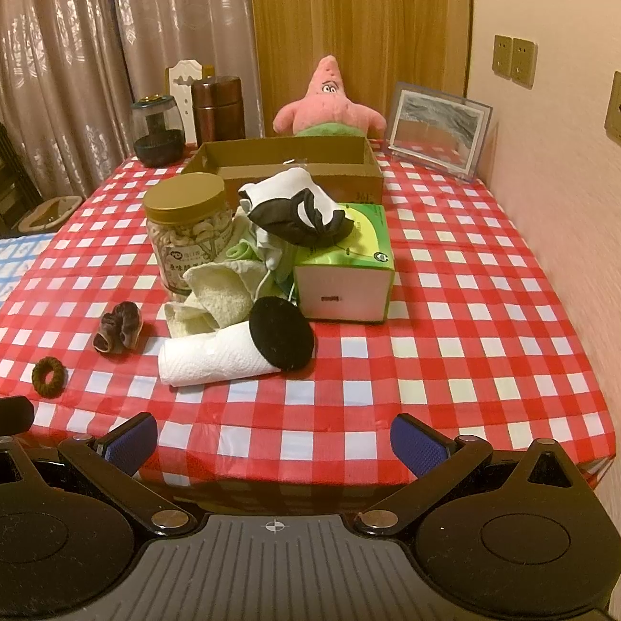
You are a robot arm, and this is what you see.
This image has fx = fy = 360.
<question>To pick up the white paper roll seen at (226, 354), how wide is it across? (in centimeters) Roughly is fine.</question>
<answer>Around 5 cm.</answer>
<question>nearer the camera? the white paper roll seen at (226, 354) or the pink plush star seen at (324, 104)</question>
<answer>The white paper roll.</answer>
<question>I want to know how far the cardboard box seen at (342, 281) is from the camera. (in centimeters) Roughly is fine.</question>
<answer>Around 34 cm.</answer>
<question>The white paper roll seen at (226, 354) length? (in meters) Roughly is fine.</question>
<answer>Around 0.10 m.</answer>
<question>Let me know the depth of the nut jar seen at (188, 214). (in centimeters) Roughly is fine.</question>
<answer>Around 34 cm.</answer>
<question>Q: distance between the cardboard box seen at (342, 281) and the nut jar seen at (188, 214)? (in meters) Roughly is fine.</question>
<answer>Around 0.17 m.</answer>
